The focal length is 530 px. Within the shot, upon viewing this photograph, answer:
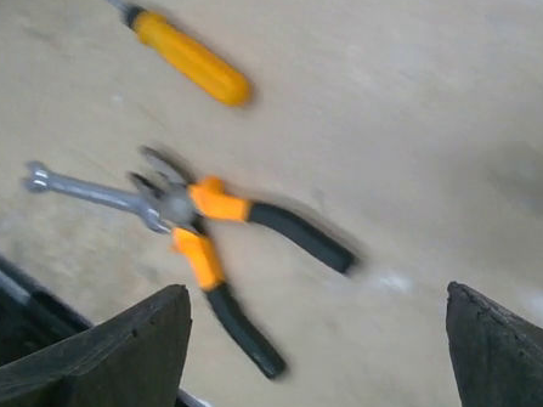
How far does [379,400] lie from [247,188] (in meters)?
0.122

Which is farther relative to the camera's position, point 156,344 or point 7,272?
point 7,272

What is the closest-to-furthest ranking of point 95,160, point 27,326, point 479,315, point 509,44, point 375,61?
point 479,315 → point 509,44 → point 375,61 → point 95,160 → point 27,326

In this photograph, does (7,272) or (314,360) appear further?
(7,272)

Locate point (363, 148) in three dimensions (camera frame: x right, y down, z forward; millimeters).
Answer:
(42, -25, 237)

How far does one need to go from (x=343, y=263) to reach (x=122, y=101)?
0.170m

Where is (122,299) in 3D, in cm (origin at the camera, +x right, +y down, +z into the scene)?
(-9.1, 5.9, 33.3)

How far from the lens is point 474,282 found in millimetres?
213

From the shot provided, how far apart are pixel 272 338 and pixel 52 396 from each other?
20.3 centimetres

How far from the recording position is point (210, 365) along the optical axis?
0.297 meters

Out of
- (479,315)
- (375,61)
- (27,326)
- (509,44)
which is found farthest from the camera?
(27,326)

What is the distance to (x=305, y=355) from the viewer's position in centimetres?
26.2

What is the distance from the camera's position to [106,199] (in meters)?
0.328

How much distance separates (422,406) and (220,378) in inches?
4.52

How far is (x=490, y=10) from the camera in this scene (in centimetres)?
20.2

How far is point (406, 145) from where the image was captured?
0.739 feet

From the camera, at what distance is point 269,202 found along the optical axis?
26.7cm

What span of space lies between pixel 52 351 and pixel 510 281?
0.569ft

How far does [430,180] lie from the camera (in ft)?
0.723

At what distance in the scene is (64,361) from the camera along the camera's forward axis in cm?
9.1

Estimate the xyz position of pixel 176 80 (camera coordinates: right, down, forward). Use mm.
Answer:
(-51, -67, 295)

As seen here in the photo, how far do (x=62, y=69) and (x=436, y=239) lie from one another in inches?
10.17

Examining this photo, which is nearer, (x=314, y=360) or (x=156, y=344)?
(x=156, y=344)
